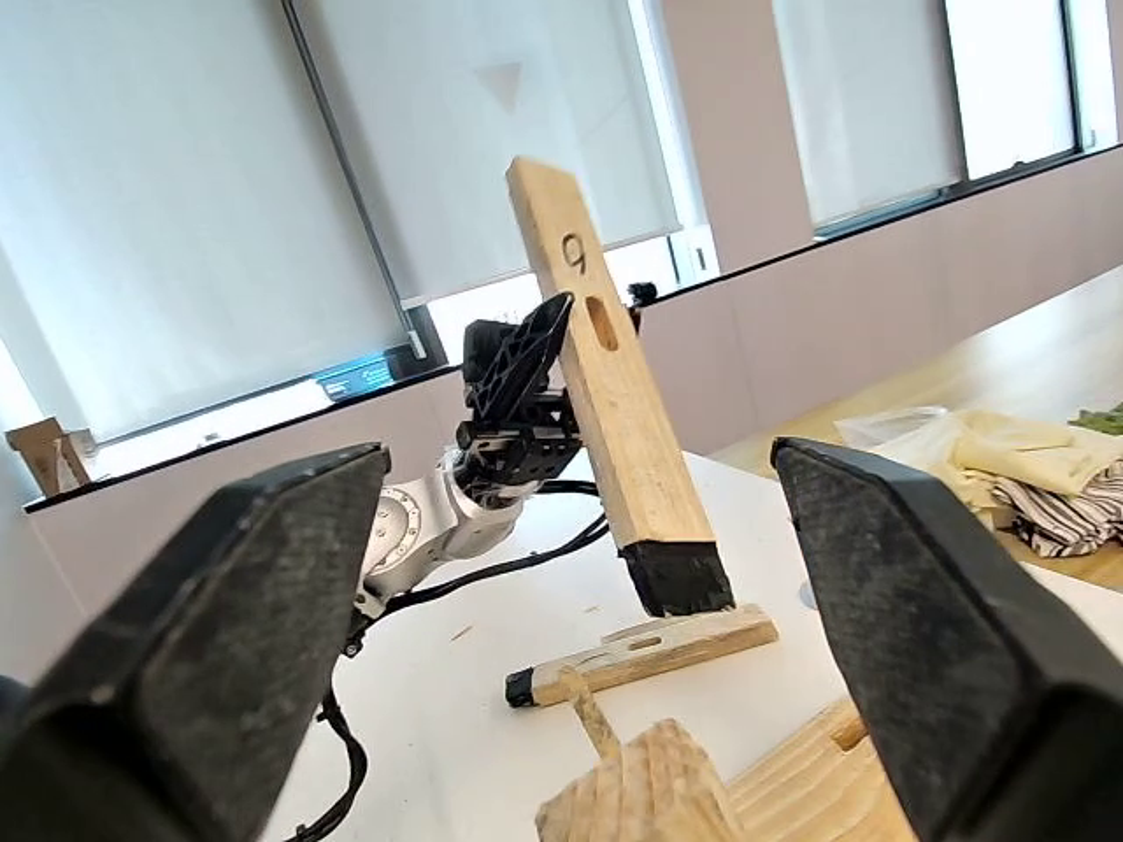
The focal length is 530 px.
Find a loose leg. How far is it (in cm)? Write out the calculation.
Pixel: (641, 653)
Opposite edges: (505, 691), (768, 616)
Span in the image = √((768 − 505)² + (691 − 616)²) = 273 px
Physical span ≈ 24.8 cm
Distance from the camera = focal length × physical span / span in the image = 530 × 24.8 / 273 = 48.1 cm
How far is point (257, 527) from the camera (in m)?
0.065
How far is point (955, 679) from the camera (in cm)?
5.7
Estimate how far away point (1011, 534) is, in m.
0.522
